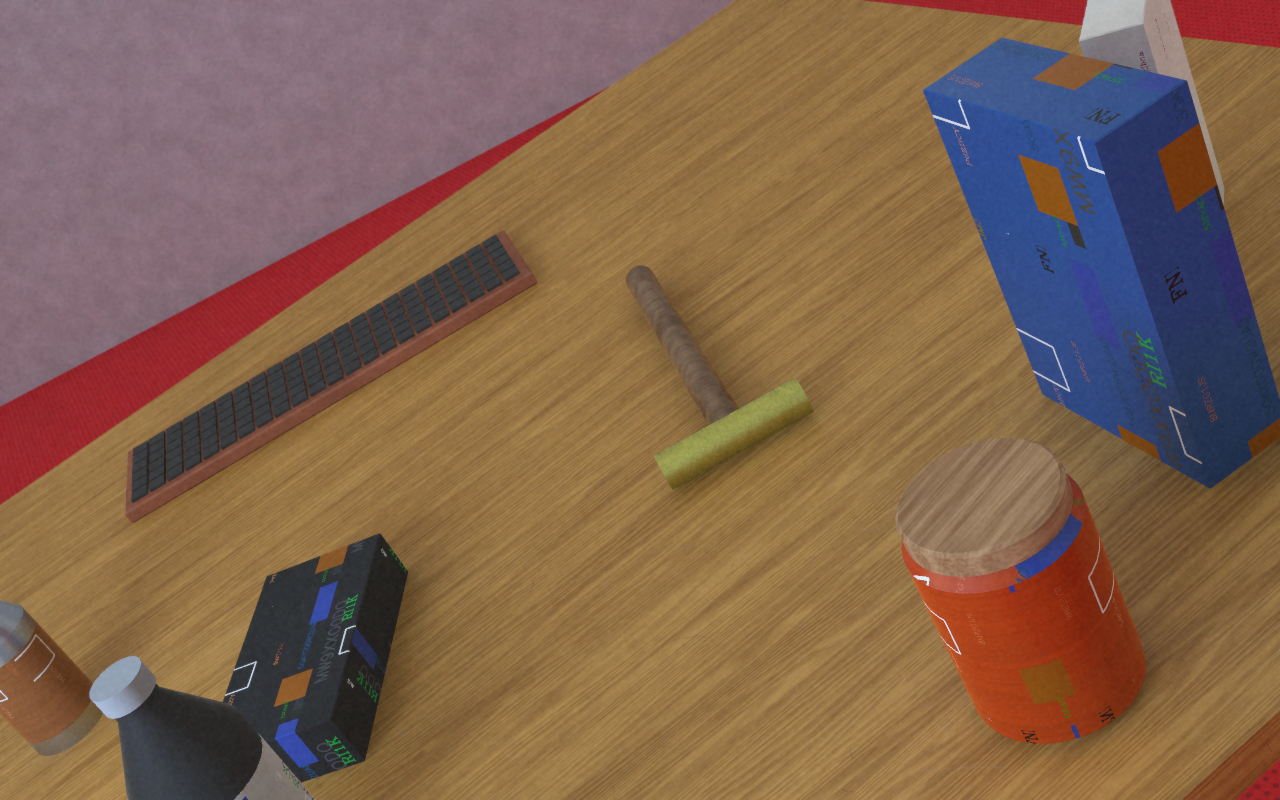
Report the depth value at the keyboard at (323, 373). 55.5 in
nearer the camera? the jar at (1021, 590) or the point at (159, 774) the jar at (1021, 590)
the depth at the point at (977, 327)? 39.8 in
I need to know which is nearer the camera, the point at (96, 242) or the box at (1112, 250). the box at (1112, 250)
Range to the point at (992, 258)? 34.1 in
